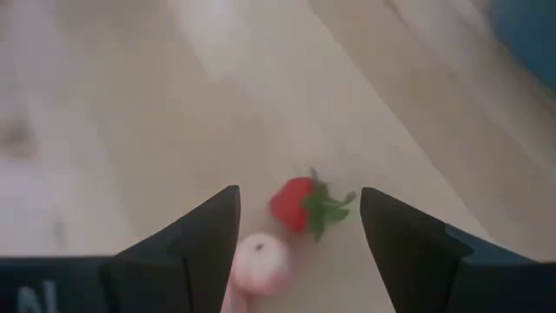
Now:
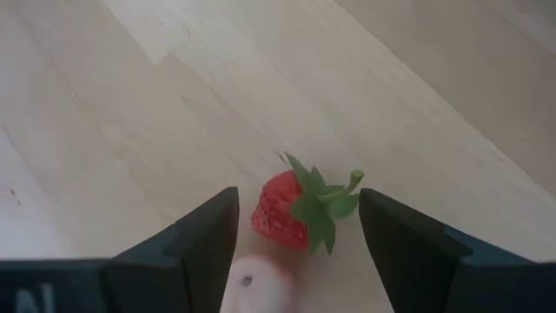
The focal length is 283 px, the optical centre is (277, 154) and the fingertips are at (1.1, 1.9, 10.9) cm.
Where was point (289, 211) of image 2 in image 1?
[298, 203]
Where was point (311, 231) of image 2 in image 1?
[310, 223]
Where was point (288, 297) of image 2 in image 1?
[286, 264]
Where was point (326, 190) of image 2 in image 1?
[327, 199]
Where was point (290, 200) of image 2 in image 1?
[301, 196]
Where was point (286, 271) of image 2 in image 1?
[288, 246]
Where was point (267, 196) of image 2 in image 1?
[284, 191]
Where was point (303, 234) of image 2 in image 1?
[305, 222]
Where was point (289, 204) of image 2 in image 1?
[299, 199]
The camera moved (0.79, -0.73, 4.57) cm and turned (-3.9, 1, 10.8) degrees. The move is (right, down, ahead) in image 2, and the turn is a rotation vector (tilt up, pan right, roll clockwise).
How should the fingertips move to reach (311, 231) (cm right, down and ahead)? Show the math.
Match in image 1: (310, 223)
Lens distortion: small
With the camera's turn undone = (310, 223) rotated by (3.9, -1, -10.8) degrees = (315, 196)
Parallax in y = 196 - 231 = -35 px
Pixels from centre = 196 - 154 = 42 px
Depth = (focal length * move down - pixels from centre * move ahead) / parallax = (283 * (-0.73) - 42 * 4.57) / (-35) = (-206.59 - 191.94) / (-35) = -398.53 / (-35) = 11.4 cm
Right of the camera = (x - centre x) * depth / focal length = (311 - 277) * 11.4 / 283 = 1.4 cm
Down from the camera = (y - centre y) * depth / focal length = (231 - 154) * 11.4 / 283 = 3.1 cm
Offset = (right, down, depth) - fingertips = (1.4, 3.1, 11.4) - (1.1, 1.9, 10.9) = (0.3, 1.2, 0.5) cm
Would closing now pinch that exact spot? maybe
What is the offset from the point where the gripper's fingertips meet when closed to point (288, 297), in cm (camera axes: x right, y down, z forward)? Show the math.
Match in image 1: (286, 264)
Lens distortion: small
With the camera's turn undone = (286, 264) rotated by (3.9, -1, -10.8) degrees = (299, 239)
Parallax in y = 239 - 297 = -58 px
Pixels from centre = 239 - 154 = 85 px
Depth = (focal length * move down - pixels from centre * move ahead) / parallax = (283 * (-0.73) - 85 * 4.57) / (-58) = (-206.59 - 388.45) / (-58) = -595.04 / (-58) = 10.3 cm
Right of the camera = (x - centre x) * depth / focal length = (288 - 277) * 10.3 / 283 = 0.4 cm
Down from the camera = (y - centre y) * depth / focal length = (297 - 154) * 10.3 / 283 = 5.2 cm
Offset = (right, down, depth) - fingertips = (0.4, 5.2, 10.3) - (1.1, 1.9, 10.9) = (-0.7, 3.3, -0.6) cm
Would closing now pinch that exact spot? no
